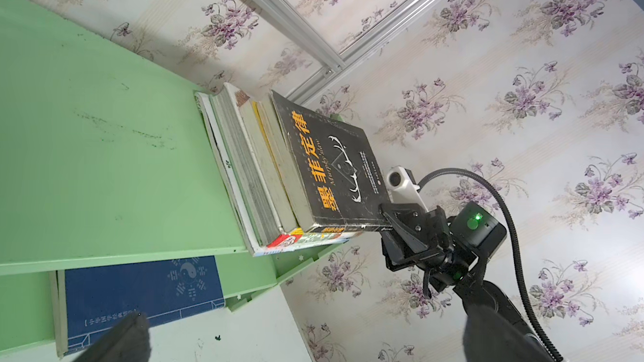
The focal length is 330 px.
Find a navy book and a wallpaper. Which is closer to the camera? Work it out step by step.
Navy book: at (169, 289), depth ~ 36.8 cm
Wallpaper: at (537, 87), depth ~ 69.9 cm
Depths: 36.8 < 69.9
Closer to the camera: navy book
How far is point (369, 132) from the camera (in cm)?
83.0
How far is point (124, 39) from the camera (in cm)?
50.7
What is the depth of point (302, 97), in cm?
88.2
